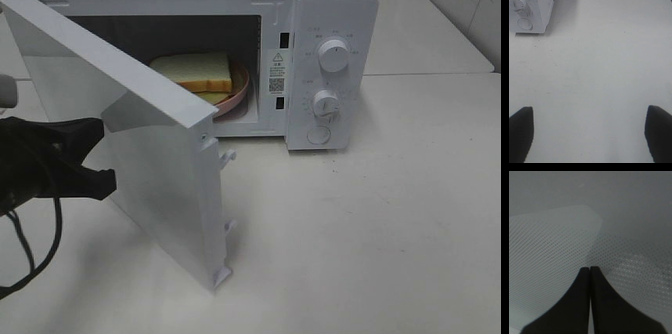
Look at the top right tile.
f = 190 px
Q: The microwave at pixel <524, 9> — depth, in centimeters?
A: 44.6cm, roughly.
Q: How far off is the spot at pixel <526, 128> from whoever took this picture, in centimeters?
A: It's 10.7cm away.
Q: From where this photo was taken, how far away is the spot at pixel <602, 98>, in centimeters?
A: Maybe 40.7cm.
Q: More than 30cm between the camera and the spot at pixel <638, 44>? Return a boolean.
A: True
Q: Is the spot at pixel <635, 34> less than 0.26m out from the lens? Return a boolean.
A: False
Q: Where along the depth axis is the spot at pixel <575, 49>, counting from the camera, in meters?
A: I'd say 0.499m.
